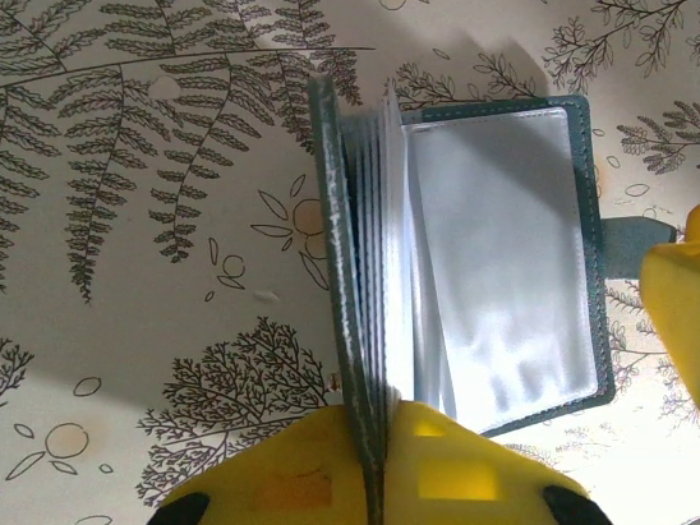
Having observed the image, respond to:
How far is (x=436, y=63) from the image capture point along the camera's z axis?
0.472ft

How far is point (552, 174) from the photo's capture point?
0.507 feet

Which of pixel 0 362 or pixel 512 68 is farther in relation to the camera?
pixel 512 68

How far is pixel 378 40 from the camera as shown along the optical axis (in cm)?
13.8

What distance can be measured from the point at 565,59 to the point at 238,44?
0.104 m

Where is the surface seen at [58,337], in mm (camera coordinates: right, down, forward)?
(-69, 18, 120)

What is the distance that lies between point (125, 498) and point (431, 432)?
9.1 centimetres

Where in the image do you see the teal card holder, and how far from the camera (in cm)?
(515, 263), 15.3 cm

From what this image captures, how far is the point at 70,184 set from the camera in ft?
0.386

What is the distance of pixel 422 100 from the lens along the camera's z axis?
5.65 inches

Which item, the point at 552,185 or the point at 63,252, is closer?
the point at 63,252

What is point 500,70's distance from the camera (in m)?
0.151

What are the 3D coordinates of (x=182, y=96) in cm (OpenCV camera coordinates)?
(-4.2, -4.1, 12.3)

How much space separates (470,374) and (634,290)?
0.075m

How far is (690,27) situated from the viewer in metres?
0.174

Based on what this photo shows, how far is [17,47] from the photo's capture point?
11.2 centimetres

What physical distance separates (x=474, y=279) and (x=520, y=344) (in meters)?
0.027

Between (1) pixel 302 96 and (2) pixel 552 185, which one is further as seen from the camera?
(2) pixel 552 185
